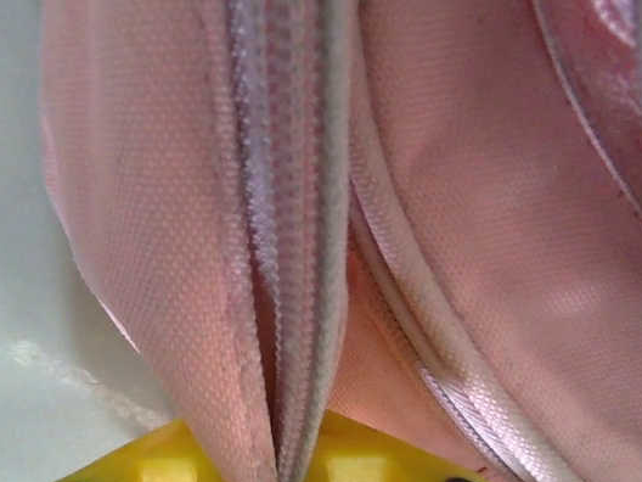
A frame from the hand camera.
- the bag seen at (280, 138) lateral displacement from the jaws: right: 0.1cm
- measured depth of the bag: 6.3cm
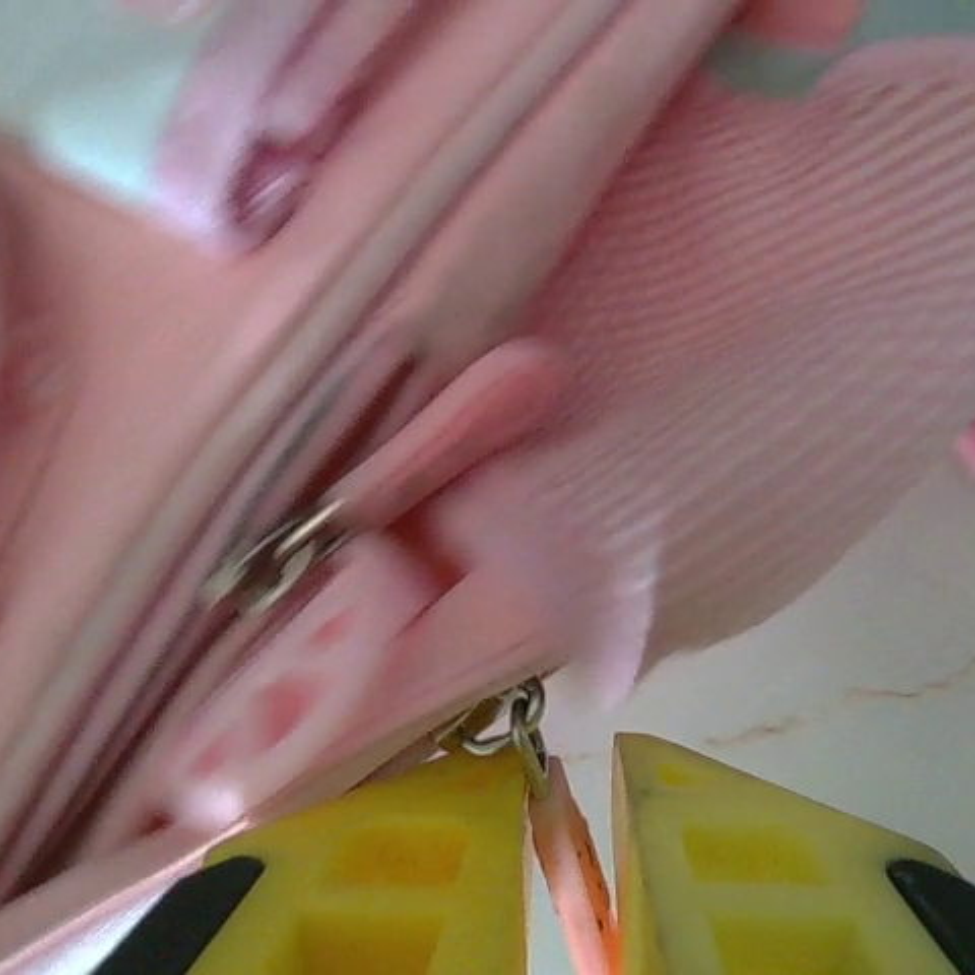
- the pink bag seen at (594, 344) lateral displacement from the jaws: right: 0.2cm
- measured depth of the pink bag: 10.9cm
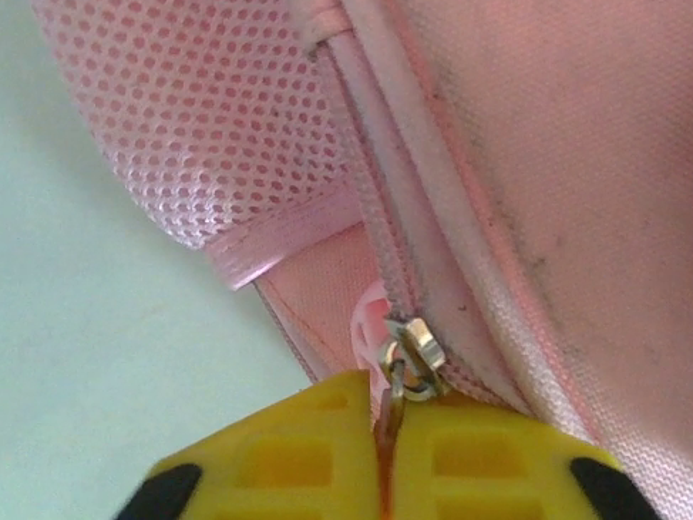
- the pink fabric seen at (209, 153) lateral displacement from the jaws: left: 3.6cm
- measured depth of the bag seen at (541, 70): 7.7cm
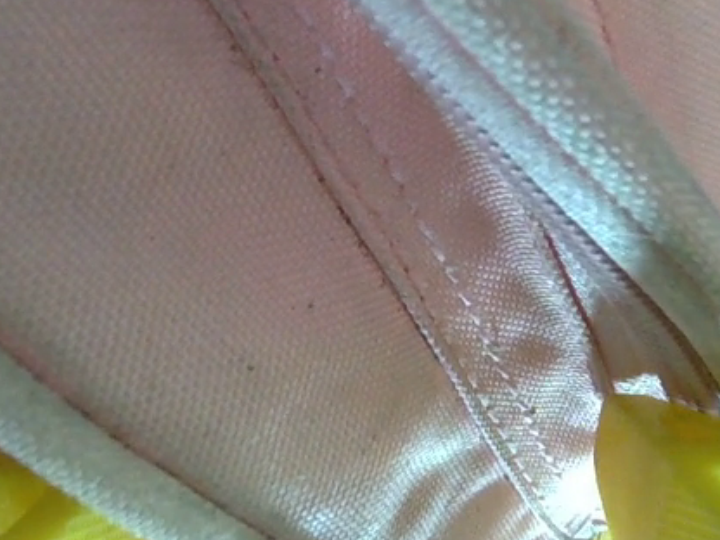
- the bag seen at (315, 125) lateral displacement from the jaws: left: 0.8cm
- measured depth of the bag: 7.3cm
